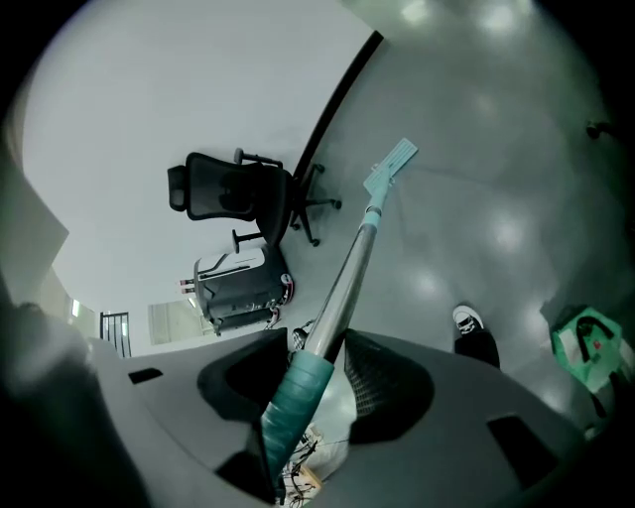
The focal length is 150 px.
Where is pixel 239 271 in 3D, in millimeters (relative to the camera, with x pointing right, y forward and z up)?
(-812, 1449, -175)

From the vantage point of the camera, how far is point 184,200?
2.765 feet

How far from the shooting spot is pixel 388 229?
750 mm

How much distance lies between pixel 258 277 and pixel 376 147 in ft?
4.977

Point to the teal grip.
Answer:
(295,402)

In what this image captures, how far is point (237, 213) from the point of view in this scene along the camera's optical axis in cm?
108.2

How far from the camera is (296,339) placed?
1334 mm

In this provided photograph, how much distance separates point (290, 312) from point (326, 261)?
103.4 centimetres

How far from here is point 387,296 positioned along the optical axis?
0.790m

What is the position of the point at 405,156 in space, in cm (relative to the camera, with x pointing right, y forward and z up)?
(44.2, 60.7, 49.6)

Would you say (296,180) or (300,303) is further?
(300,303)

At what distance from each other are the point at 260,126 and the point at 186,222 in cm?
101.1

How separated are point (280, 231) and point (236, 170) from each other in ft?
1.875

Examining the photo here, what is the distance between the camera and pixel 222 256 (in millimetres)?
1477

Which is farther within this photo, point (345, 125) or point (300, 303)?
point (300, 303)

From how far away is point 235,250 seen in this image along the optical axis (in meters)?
0.910

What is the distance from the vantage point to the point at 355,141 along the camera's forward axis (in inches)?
32.40
